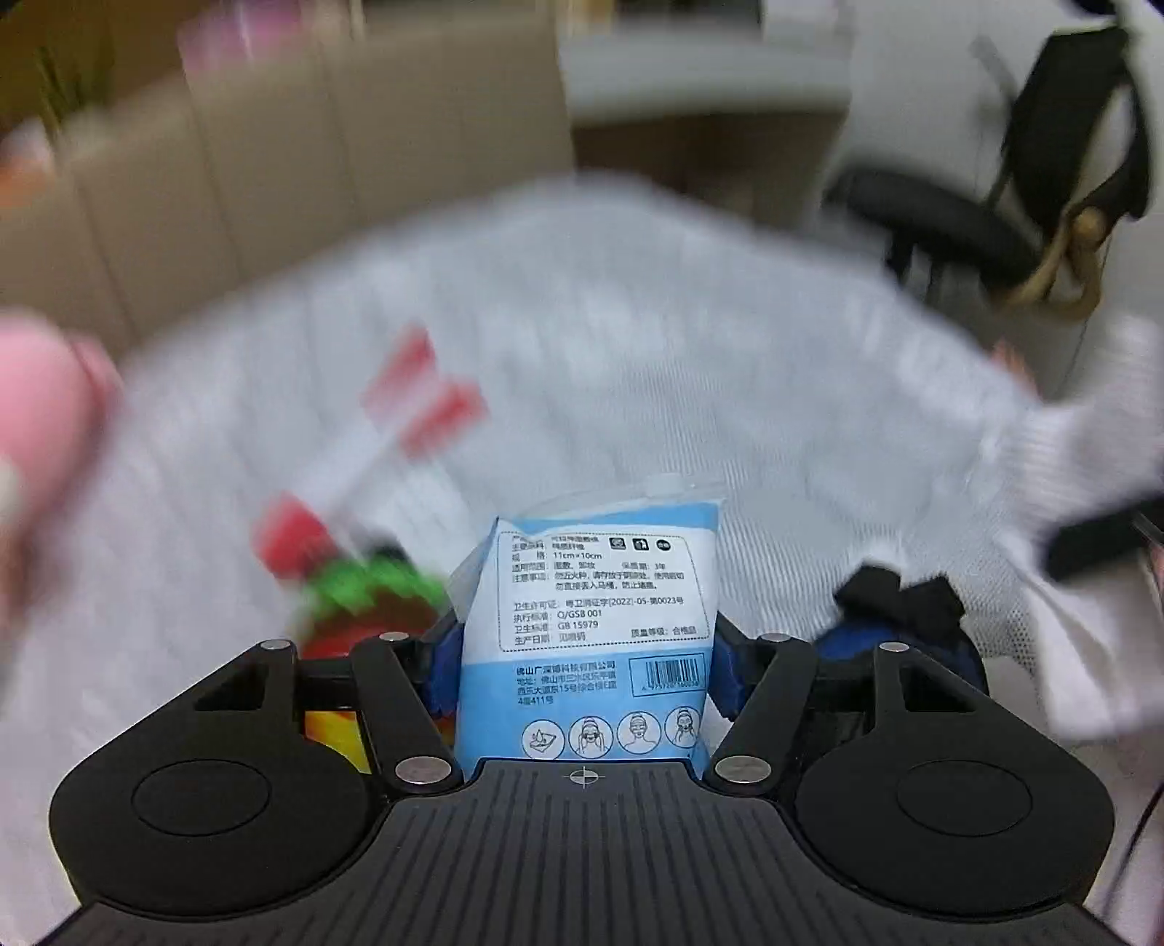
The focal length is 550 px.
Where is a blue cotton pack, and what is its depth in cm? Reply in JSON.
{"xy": [591, 615], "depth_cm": 11.2}
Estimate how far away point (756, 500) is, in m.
0.274
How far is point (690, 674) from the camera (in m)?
0.108
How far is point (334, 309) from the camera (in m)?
0.535
